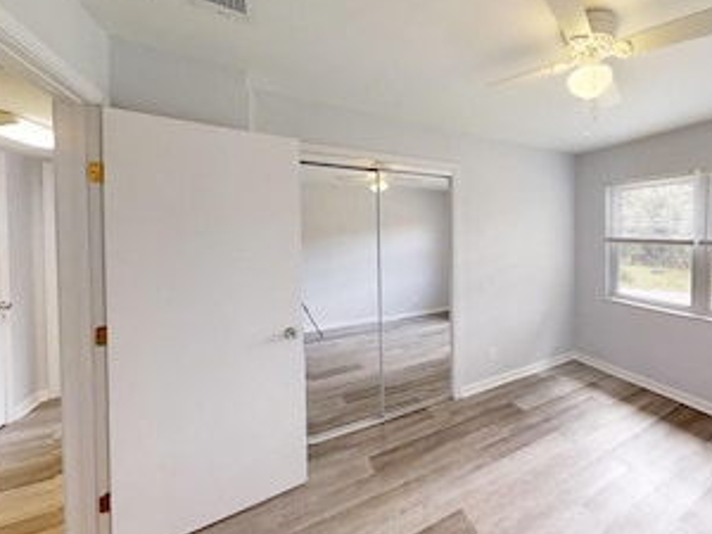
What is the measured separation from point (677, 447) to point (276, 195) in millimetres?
2753

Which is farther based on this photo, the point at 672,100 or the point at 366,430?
the point at 366,430

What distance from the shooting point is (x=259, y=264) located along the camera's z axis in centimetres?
237

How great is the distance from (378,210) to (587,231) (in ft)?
6.42

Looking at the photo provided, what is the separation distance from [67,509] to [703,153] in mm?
3913

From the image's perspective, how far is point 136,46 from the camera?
2.29 meters

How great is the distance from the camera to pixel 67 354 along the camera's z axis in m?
2.21

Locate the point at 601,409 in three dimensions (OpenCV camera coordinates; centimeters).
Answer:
(185, 105, 268)

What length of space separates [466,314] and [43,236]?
10.4 feet

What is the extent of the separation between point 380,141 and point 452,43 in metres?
1.18

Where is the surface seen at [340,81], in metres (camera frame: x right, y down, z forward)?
(0.00, -1.04, 2.39)

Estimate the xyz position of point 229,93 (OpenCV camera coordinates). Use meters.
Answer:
(-0.53, -0.92, 2.44)

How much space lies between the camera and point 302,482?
8.46 feet

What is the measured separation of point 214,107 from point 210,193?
1.66 ft

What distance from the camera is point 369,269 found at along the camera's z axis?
3682 millimetres

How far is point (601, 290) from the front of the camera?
3288 millimetres

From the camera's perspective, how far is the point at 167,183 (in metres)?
2.17

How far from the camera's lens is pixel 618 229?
316cm

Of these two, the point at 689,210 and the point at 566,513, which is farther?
the point at 689,210

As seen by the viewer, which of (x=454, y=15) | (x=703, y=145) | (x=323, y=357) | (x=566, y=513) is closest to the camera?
(x=454, y=15)

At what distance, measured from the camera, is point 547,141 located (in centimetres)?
312

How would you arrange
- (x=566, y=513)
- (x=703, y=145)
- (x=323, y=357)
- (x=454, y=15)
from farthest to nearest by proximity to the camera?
(x=323, y=357) > (x=703, y=145) > (x=566, y=513) > (x=454, y=15)

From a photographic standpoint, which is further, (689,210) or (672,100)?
(689,210)
